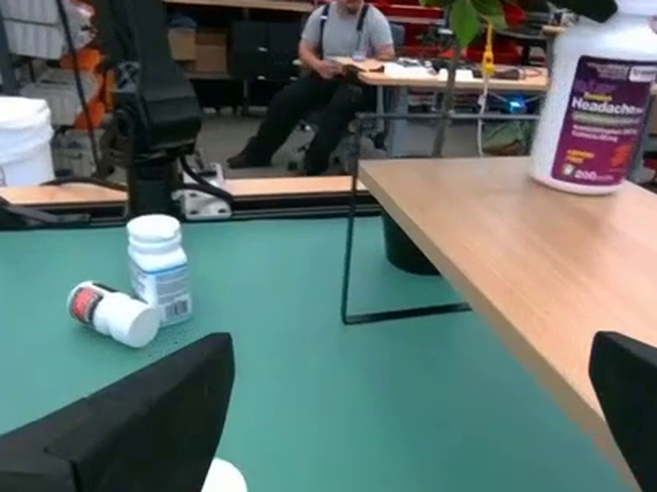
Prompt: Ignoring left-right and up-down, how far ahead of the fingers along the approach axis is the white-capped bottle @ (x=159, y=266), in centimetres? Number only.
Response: 28.0

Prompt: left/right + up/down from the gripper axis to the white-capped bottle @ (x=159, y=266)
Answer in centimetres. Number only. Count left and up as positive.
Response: 16.7, -9.0

